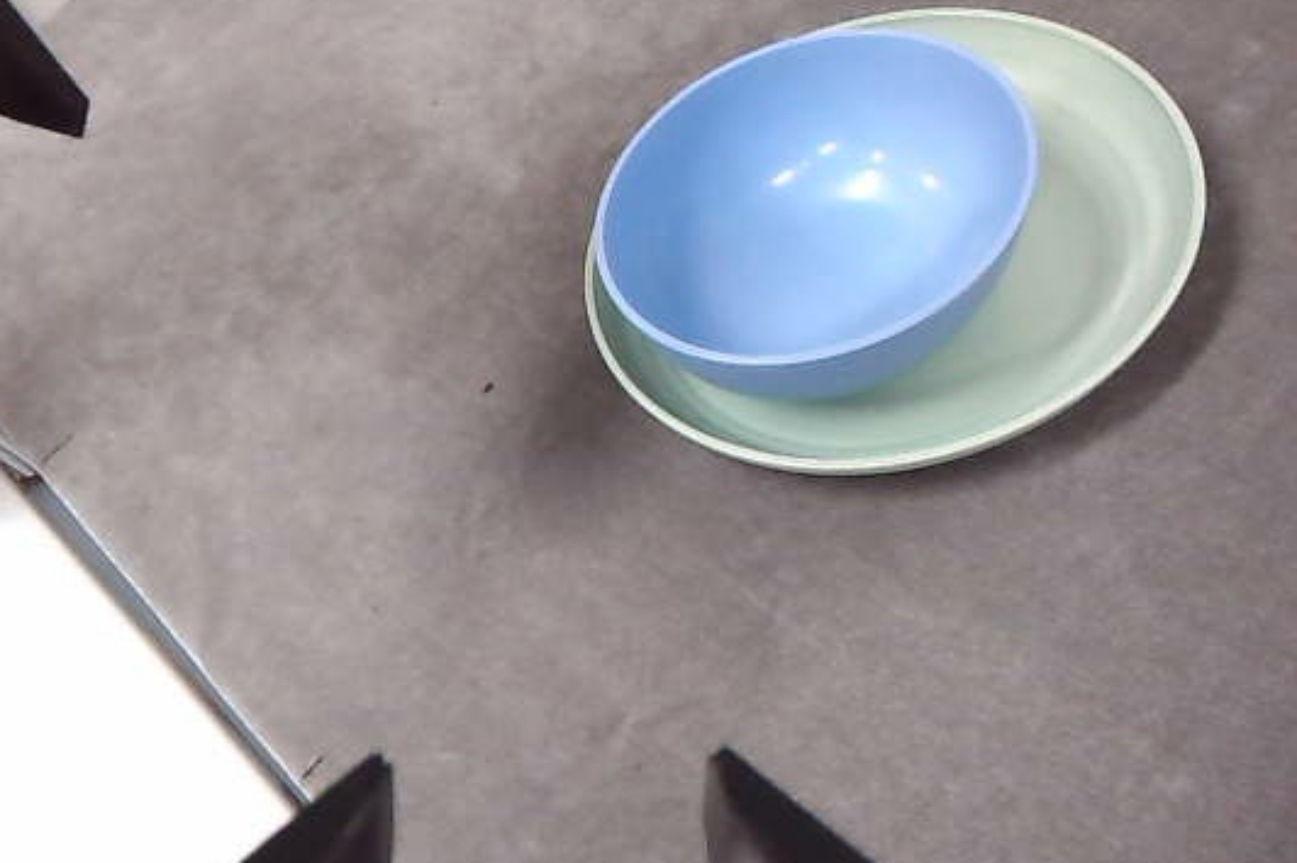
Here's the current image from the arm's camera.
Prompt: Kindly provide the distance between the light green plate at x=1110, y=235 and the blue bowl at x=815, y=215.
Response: Roughly 9.7 cm

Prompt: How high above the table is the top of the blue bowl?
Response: Roughly 5.8 cm

